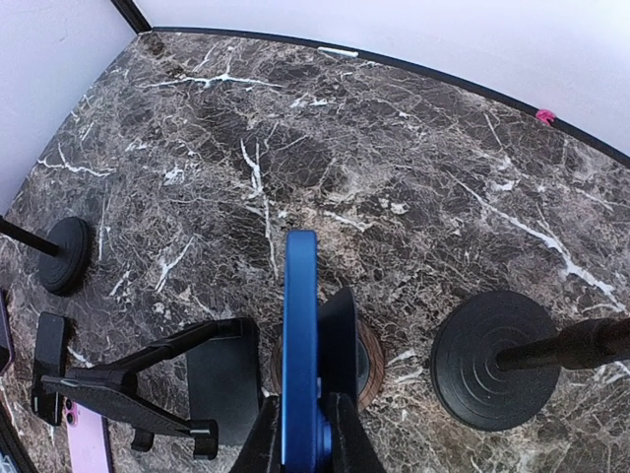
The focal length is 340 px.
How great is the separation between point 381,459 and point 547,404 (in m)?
0.144

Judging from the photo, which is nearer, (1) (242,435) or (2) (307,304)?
(2) (307,304)

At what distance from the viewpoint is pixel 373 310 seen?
27.0cm

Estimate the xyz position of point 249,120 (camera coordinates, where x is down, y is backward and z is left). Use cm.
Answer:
(-13.8, -38.1, 6.7)

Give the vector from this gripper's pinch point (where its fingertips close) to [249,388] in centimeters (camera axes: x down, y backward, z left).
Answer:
(7.6, -17.0, 4.8)

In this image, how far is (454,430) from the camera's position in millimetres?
218

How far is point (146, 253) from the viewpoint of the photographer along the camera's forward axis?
1.150 feet

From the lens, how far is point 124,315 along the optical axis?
1.083 ft

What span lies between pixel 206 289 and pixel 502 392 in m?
0.275

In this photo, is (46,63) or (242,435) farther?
(46,63)

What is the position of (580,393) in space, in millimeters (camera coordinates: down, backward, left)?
(130, -196, -229)

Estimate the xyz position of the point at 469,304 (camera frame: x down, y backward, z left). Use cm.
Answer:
(5.2, -23.9, -12.7)

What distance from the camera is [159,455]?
264 mm

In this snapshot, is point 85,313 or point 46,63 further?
point 46,63

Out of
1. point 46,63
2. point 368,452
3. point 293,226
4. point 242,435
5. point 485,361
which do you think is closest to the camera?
point 368,452

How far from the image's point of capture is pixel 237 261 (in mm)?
318

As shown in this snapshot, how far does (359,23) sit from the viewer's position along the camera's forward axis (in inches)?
14.34

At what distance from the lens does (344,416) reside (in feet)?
0.250

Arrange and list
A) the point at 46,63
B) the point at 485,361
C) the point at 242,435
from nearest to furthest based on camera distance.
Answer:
the point at 485,361 → the point at 242,435 → the point at 46,63

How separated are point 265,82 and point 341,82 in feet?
0.328

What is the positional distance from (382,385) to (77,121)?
2.146 feet

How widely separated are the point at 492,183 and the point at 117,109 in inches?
21.76

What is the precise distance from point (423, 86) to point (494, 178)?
0.136m

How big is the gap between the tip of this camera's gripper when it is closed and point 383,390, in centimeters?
17.7

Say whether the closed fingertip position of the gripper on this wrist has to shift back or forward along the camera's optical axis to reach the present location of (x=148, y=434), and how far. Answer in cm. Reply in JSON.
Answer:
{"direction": "forward", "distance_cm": 9.8}

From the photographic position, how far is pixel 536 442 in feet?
0.634

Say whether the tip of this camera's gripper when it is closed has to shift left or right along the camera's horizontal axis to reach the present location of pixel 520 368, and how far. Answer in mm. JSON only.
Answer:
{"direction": "right", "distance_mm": 137}
